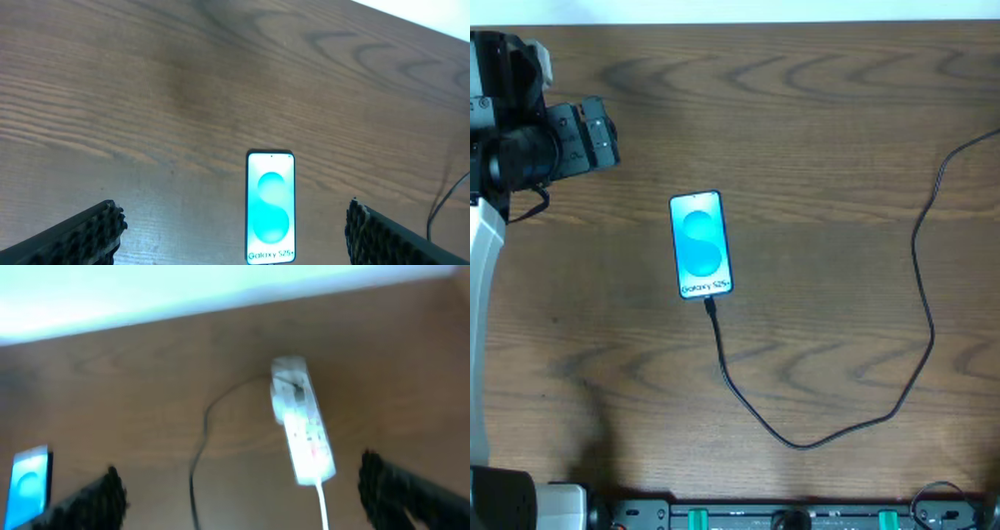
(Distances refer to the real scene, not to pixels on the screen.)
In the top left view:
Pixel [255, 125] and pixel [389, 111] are 26 cm apart.
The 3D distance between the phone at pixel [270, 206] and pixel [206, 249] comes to 11 cm.
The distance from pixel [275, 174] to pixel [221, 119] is 11 cm.
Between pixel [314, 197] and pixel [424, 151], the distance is 25 cm.
